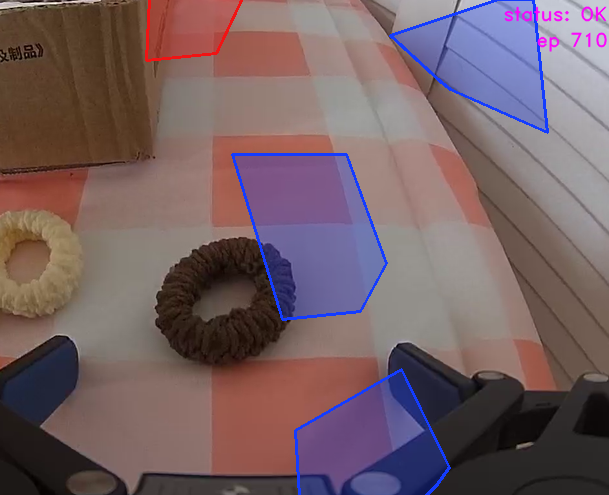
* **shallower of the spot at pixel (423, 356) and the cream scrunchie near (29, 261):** the spot at pixel (423, 356)
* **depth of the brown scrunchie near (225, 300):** 6.4 inches
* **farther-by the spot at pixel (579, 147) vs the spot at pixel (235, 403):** 4.1 inches
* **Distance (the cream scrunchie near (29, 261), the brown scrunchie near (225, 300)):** 3.0 inches
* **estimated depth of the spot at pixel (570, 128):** 9.8 inches
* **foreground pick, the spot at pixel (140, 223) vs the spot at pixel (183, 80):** the spot at pixel (140, 223)
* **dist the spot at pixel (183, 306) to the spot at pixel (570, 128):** 9.3 inches
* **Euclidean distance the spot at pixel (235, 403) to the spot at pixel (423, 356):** 2.3 inches
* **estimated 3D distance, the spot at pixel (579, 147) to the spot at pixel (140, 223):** 9.5 inches
